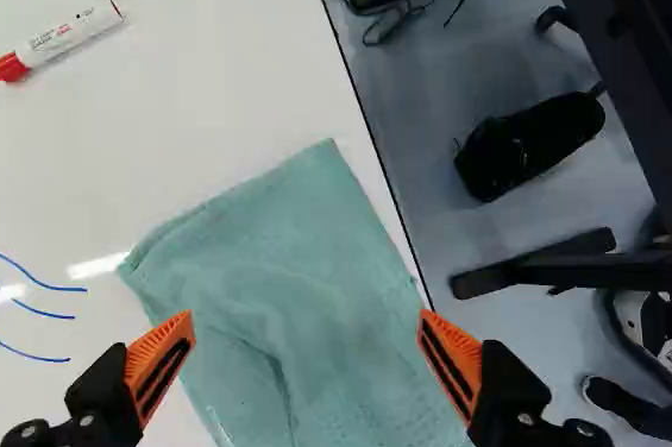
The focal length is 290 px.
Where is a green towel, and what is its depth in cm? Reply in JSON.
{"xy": [278, 313], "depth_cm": 21.0}
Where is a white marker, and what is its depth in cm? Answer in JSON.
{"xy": [66, 37], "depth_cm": 23.3}
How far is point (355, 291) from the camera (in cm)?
21.4
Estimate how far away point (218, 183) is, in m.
0.237
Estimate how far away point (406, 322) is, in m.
0.217
